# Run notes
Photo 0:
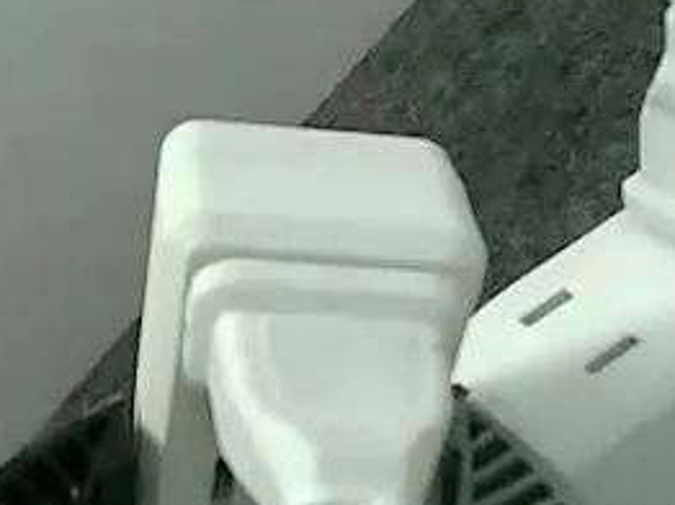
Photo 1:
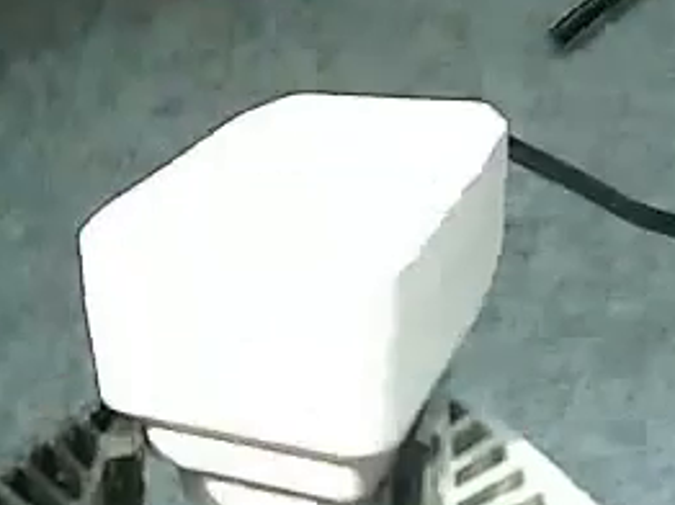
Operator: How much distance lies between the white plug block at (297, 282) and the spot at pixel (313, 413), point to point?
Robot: Approx. 1.4 centimeters.
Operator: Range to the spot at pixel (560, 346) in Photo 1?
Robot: Approx. 25.7 centimeters.
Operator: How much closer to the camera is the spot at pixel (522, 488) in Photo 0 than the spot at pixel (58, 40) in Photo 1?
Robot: 18.6 centimeters.
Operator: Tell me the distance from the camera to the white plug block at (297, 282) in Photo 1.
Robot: Approx. 10.5 centimeters.
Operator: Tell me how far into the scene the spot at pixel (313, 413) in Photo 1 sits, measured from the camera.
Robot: Approx. 11.1 centimeters.
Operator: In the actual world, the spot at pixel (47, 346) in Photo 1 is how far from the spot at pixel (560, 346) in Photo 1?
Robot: Approx. 12.1 centimeters.
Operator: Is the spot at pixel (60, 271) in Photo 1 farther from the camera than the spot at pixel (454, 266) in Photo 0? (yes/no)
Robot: Yes.
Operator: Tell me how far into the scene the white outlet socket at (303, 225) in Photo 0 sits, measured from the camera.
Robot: Approx. 11.2 centimeters.
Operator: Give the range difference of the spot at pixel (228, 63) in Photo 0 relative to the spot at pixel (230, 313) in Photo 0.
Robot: Approx. 13.1 centimeters.
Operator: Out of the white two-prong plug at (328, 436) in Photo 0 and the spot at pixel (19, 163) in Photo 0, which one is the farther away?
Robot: The spot at pixel (19, 163) in Photo 0.
